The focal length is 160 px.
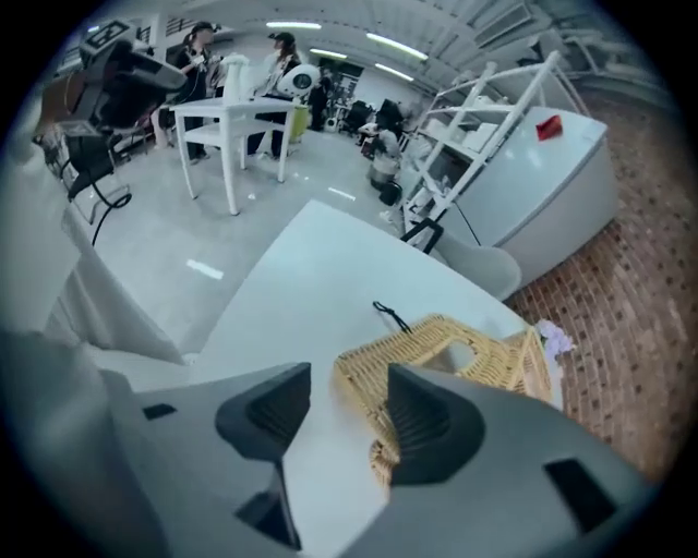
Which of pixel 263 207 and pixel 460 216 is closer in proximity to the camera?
pixel 460 216

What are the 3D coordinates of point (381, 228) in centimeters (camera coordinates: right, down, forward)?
(33.0, -56.0, 169.6)

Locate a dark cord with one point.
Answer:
(390, 312)

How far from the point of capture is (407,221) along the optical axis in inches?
64.44

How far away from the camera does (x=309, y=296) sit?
0.612ft

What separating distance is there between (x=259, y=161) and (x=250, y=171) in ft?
1.047

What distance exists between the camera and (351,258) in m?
0.239

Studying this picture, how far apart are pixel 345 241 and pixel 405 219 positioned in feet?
5.491

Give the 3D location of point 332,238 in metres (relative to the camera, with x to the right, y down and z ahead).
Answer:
(-0.028, -0.066, 0.248)

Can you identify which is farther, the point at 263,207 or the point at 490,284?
the point at 263,207

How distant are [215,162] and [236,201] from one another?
124.0 centimetres

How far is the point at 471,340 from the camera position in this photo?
16.4cm

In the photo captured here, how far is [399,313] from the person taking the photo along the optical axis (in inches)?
8.57

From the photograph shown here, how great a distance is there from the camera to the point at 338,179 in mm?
2032

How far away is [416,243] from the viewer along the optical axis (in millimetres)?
1364

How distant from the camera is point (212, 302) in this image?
79.2 cm

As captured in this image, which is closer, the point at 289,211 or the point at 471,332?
the point at 471,332

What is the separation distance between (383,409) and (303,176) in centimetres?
228.7
